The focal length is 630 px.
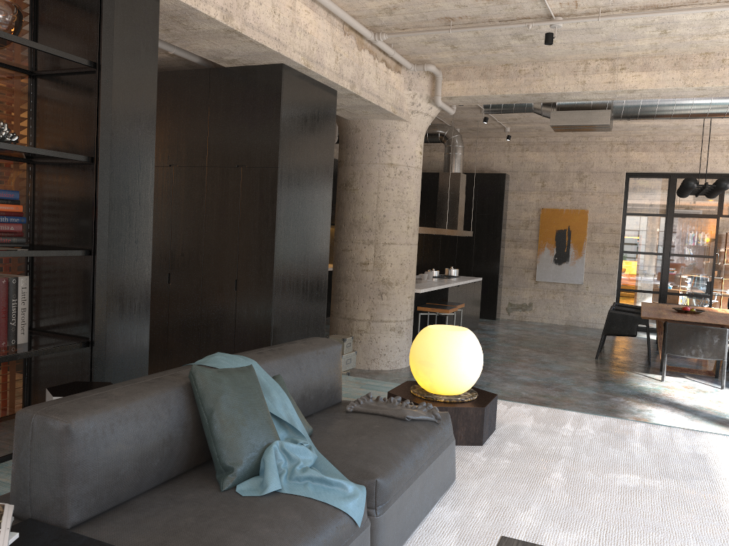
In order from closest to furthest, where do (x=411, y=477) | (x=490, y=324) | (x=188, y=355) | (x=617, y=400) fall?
(x=411, y=477) → (x=188, y=355) → (x=617, y=400) → (x=490, y=324)

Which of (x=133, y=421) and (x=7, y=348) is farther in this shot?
(x=7, y=348)

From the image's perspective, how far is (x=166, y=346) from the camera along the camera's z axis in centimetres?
576

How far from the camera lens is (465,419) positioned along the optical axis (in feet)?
12.1

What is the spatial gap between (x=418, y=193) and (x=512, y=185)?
19.3 feet

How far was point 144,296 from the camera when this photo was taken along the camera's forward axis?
384 cm

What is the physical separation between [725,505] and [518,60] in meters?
5.24

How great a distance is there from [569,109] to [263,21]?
4397mm

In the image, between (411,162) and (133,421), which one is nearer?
(133,421)

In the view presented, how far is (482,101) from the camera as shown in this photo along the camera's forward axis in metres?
7.58

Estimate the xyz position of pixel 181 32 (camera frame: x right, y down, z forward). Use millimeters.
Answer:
(-1297, -1705, 4466)

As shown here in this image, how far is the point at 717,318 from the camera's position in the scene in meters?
8.65

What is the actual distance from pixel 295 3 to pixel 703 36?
12.4ft

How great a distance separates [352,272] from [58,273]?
4327mm

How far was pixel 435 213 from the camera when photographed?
13.5 meters

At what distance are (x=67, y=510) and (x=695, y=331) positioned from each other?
7.86m

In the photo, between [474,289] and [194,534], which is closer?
[194,534]

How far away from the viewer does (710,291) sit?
1198 cm

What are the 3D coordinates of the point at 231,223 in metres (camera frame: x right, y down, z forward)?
(-1.15, -0.42, 5.42)

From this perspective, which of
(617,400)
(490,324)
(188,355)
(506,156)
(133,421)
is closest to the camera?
(133,421)

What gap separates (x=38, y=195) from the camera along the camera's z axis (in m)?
3.76

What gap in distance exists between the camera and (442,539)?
100 inches

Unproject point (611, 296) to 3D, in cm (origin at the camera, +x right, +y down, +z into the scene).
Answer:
(489, 46, 1248)
